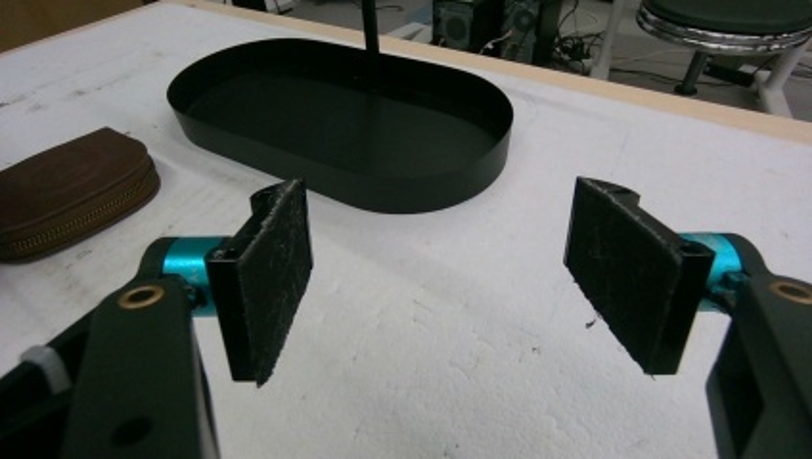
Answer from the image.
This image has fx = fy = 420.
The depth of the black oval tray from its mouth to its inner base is 2.8 cm.
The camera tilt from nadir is 45 deg.
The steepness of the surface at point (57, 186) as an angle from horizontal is 2 deg.
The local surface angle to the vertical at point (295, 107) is 89 deg.
